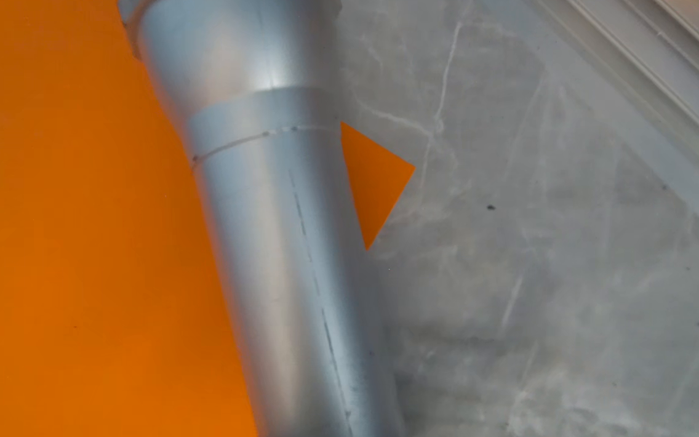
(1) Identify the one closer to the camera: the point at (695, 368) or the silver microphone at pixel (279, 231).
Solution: the silver microphone at pixel (279, 231)
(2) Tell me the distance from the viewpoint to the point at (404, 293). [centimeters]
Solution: about 12.2 centimeters
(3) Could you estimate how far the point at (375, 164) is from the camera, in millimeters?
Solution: about 122 millimeters
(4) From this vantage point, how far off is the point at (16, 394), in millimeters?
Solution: about 130 millimeters
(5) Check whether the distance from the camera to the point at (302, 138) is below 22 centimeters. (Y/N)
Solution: Y
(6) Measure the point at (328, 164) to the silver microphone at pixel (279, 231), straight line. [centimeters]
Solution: about 1.8 centimeters
